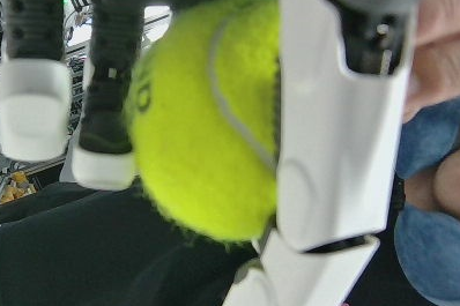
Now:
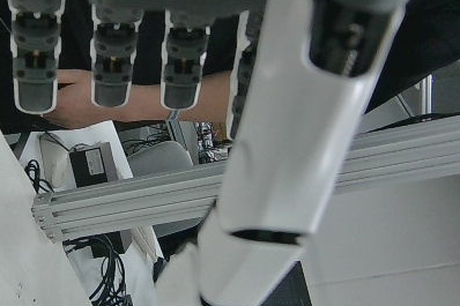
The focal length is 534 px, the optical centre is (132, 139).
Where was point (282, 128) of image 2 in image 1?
moved
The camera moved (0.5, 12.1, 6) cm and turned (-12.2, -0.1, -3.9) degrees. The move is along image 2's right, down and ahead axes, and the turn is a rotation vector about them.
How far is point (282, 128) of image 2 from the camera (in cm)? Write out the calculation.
In image 1: it moved, so can't triangulate
Depth by eye ≈ 9.0 cm
